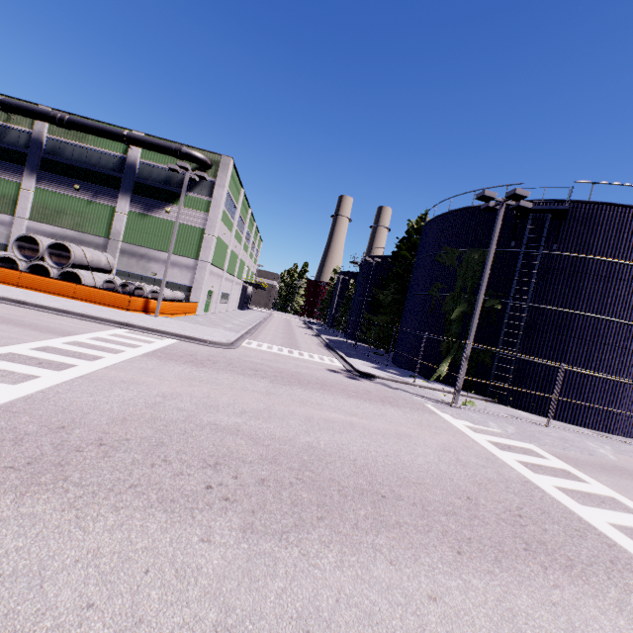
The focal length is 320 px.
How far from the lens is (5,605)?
2.74 m

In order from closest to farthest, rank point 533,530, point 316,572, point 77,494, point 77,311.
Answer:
1. point 316,572
2. point 77,494
3. point 533,530
4. point 77,311

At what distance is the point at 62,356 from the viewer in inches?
379

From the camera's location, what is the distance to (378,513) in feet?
17.4

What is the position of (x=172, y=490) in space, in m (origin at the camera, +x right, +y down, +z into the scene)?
(-2.15, 2.59, 4.72)

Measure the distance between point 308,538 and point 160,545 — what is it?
187 centimetres

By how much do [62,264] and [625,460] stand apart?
115 ft

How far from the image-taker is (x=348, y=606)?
3477 millimetres

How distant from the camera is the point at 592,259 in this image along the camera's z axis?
17312 mm

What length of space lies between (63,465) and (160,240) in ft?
93.2

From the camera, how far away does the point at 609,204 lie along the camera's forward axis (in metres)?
17.2

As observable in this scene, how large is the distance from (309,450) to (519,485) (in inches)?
212

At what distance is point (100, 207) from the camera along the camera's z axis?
2872 centimetres

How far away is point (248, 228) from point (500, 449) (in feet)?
150

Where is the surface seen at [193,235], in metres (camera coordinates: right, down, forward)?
(-11.53, -7.55, 29.62)

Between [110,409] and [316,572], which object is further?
[110,409]

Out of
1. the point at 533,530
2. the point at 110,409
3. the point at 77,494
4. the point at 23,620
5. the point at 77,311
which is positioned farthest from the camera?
the point at 77,311

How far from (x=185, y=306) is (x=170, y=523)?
941 inches

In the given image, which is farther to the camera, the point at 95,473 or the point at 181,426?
the point at 181,426

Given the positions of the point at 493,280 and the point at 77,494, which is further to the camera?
the point at 493,280

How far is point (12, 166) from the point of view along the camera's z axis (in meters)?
27.9

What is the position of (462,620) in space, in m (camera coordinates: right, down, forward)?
(1.67, 3.49, 3.63)

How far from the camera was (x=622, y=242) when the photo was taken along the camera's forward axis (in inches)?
671
